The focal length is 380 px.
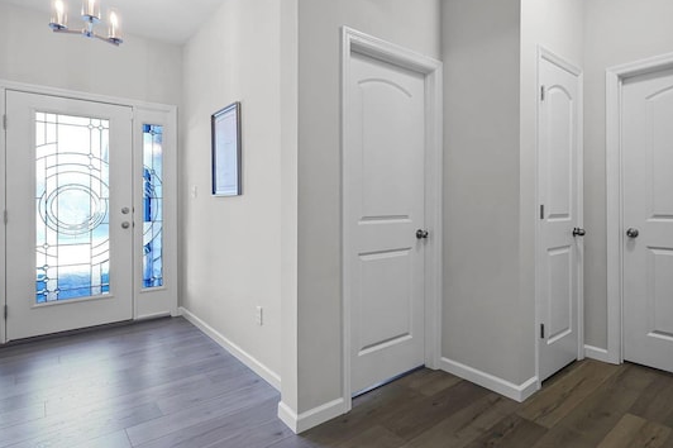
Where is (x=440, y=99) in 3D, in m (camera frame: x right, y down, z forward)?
(0.69, -0.83, 2.54)

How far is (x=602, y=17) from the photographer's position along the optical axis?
8.73ft

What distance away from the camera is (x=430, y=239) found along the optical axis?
2590 millimetres

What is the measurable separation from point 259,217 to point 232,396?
3.58 ft

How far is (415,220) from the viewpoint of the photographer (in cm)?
254

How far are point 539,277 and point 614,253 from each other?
30.7 inches

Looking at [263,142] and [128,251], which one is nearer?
[263,142]

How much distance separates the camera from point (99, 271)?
346 cm

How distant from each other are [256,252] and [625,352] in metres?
2.63

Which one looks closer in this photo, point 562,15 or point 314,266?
point 314,266

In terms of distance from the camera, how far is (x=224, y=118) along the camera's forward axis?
292cm

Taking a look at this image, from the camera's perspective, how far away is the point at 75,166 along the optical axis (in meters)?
3.30

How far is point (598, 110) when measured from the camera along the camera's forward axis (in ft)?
8.86

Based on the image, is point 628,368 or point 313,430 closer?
point 313,430

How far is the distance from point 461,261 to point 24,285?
342 cm

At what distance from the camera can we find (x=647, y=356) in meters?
2.63

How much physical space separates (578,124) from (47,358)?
13.7ft

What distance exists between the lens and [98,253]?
11.3 feet

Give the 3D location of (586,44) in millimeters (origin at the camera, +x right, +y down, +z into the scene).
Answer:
(1787, -1284, 2739)

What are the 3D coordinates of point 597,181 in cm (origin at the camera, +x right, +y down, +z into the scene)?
(184, -30, 273)

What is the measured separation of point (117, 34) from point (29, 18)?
1.22 m

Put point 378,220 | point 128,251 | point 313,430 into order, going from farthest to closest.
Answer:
point 128,251
point 378,220
point 313,430

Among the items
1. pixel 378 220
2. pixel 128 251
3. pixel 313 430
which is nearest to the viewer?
pixel 313 430
